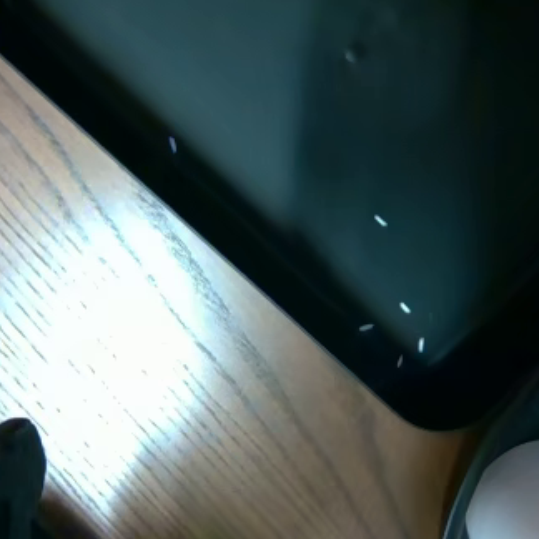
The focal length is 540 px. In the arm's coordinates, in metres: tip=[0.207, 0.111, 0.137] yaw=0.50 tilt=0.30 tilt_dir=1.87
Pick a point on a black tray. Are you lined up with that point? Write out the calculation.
Black tray: pixel (436, 128)
Spot straight below the gripper: (276, 279)
Gap right in the image: about 0.068 m
Gap up in the image: about 0.064 m
Image right, in the arm's axes = (cos(yaw), sin(yaw)) = (cos(0.50), sin(0.50)) = (0.878, 0.479)
Image up, in the arm's axes = (-sin(yaw), cos(yaw)) = (-0.479, 0.878)
Move = gap right * image right + gap up * image up = 0.068 * (0.878, 0.479) + 0.064 * (-0.479, 0.878) = (0.029, 0.089) m
Target = tip + move = (0.207, 0.111) + (0.029, 0.089) = (0.236, 0.200) m
Length of the move = sqrt(0.029^2 + 0.089^2) = 0.094 m
Lined up (within 0.02 m)? 0.094 >= 0.02, so no
